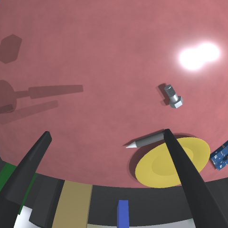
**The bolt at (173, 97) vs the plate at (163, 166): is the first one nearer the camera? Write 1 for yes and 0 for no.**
1

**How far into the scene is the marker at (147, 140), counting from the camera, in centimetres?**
28.1 cm

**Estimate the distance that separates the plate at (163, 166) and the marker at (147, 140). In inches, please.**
5.2 in

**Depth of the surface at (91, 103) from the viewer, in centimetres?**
26.3 cm

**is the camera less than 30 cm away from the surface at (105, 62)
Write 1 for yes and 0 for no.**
1

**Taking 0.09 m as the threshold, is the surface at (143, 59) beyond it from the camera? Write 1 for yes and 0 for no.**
1

